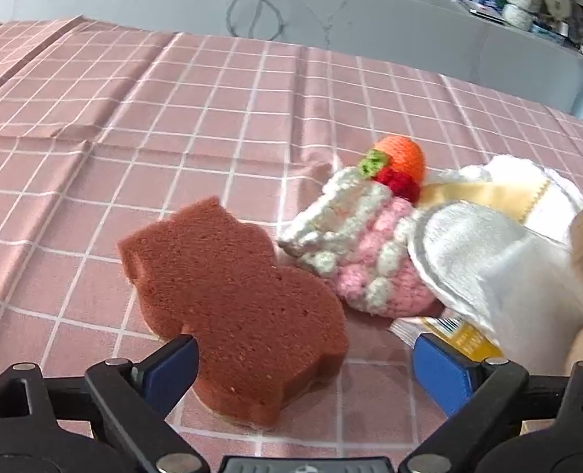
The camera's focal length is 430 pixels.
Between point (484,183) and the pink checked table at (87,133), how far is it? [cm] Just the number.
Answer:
32.6
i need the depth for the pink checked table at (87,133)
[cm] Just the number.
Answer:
32.6
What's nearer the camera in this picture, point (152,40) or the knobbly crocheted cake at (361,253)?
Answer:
knobbly crocheted cake at (361,253)
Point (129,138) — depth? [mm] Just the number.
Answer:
331
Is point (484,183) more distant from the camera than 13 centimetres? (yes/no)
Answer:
Yes.
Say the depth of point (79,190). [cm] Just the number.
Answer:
28.1
